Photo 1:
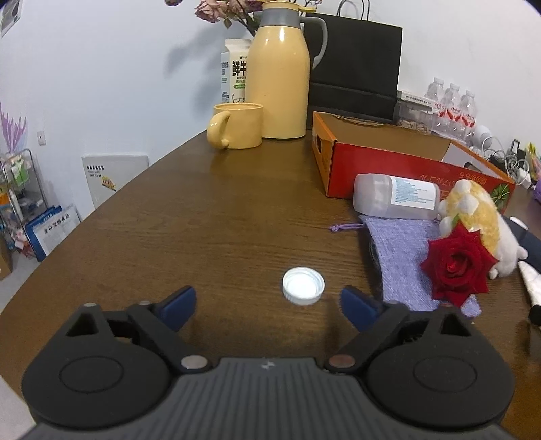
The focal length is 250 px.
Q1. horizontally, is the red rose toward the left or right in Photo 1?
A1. right

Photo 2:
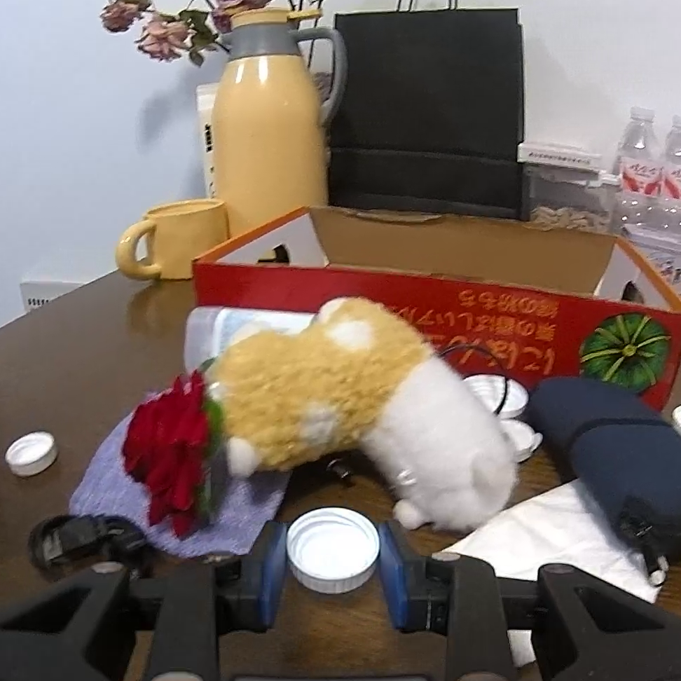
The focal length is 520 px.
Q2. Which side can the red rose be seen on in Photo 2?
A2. left

